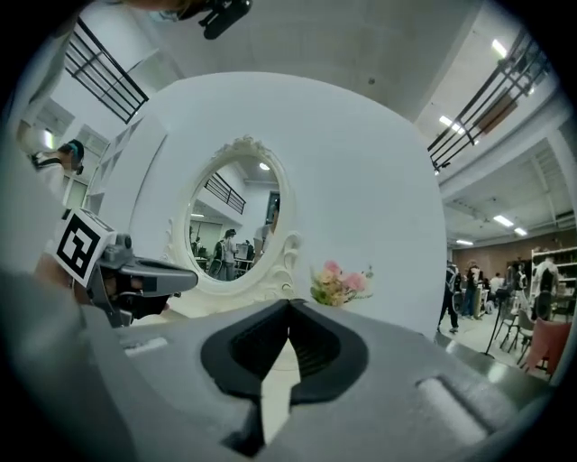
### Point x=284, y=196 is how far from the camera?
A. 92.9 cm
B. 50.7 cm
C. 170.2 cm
B

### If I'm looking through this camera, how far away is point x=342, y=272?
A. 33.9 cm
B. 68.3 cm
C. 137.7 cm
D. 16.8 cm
A

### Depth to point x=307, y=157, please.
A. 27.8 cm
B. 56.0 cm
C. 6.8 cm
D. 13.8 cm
B

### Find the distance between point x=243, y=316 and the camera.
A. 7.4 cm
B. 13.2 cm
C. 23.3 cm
A

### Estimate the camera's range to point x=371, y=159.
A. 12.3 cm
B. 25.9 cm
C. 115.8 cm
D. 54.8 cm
D

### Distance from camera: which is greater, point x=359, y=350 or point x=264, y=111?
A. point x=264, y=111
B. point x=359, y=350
A

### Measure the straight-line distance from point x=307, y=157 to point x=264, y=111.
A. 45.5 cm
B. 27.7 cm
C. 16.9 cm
A

